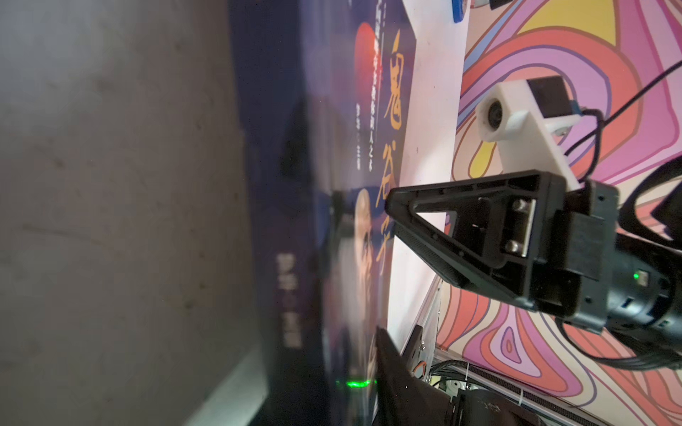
the spot at (x=58, y=281) distance from lens: 5 cm
the spot at (x=532, y=336) distance from lens: 50 cm
the spot at (x=190, y=294) distance from lens: 7 cm
